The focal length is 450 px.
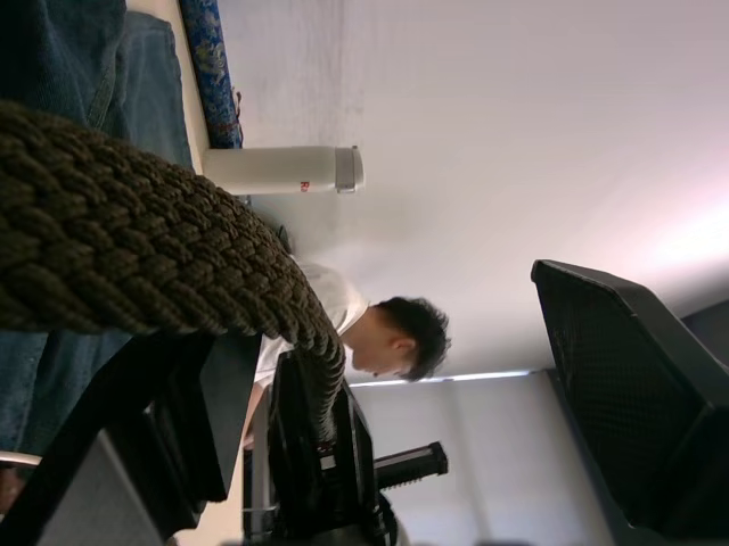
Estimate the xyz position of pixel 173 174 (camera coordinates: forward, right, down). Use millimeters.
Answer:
(67, -28, -15)

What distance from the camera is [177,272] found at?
0.192ft

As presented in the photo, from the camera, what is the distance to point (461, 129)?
87.5 centimetres

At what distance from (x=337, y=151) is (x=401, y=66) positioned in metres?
0.216

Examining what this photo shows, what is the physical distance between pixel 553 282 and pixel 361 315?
3.196 ft

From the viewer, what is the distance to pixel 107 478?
2.38 inches

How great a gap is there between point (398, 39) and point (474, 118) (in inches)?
9.56

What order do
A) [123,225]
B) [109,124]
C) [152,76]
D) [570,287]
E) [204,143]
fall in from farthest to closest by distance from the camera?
1. [204,143]
2. [152,76]
3. [109,124]
4. [570,287]
5. [123,225]

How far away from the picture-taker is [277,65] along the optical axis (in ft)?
2.252

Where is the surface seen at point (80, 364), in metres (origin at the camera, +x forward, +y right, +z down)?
(0.215, -0.137, 0.045)

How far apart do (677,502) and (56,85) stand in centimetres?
27.7

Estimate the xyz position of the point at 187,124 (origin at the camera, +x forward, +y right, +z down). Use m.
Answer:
(0.512, -0.202, -0.169)

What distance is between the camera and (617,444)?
0.070 m

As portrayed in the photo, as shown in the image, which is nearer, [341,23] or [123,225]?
[123,225]

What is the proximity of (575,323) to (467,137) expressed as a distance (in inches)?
34.45

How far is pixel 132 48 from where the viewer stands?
1.140 ft

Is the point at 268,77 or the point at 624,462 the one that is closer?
the point at 624,462

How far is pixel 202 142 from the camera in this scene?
1.935 feet

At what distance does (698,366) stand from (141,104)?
0.396 m

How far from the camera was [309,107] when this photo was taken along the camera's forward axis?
778 mm

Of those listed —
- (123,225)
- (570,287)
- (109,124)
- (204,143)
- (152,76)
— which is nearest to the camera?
(123,225)

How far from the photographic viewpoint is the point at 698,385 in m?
0.058

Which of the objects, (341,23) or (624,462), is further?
(341,23)
